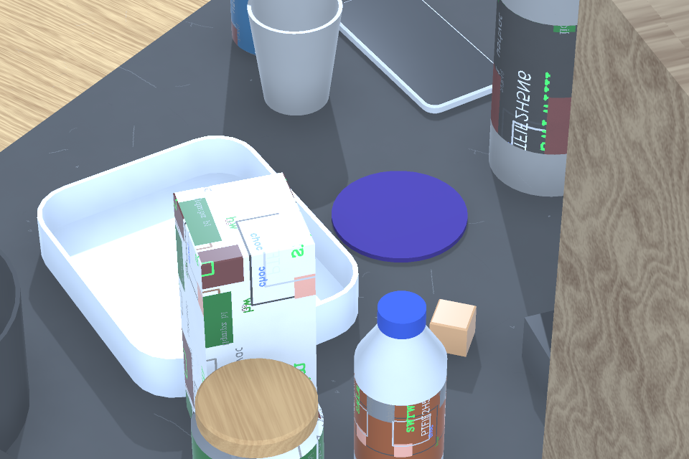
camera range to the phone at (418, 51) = 5.9 ft.
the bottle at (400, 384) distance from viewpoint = 4.5 ft.
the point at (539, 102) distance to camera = 5.3 ft.
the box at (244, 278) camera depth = 4.4 ft.
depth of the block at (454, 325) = 5.0 ft.
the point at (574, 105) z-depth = 3.3 ft.
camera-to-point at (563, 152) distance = 5.4 ft.
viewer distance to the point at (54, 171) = 5.6 ft.
